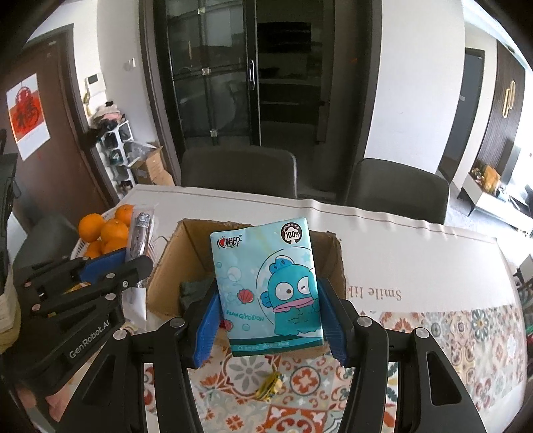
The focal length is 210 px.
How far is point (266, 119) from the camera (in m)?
2.905
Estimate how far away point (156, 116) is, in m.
1.256
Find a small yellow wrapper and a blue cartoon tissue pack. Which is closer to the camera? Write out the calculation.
Small yellow wrapper: at (271, 385), depth ≈ 24.2 cm
Blue cartoon tissue pack: at (266, 286), depth ≈ 9.8 cm
Comparison: 9.8 < 24.2
Closer to the camera: blue cartoon tissue pack
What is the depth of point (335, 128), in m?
1.332
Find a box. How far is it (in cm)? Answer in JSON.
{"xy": [170, 276], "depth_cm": 26.7}
